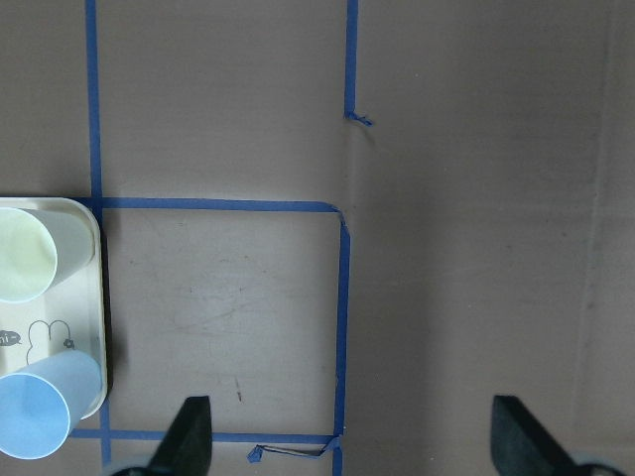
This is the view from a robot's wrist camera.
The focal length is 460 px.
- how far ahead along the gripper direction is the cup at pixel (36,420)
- 0.248 meters
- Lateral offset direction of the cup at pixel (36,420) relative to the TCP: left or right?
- Left
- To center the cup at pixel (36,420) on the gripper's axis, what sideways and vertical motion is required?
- Left 0.277 meters, down 0.140 meters
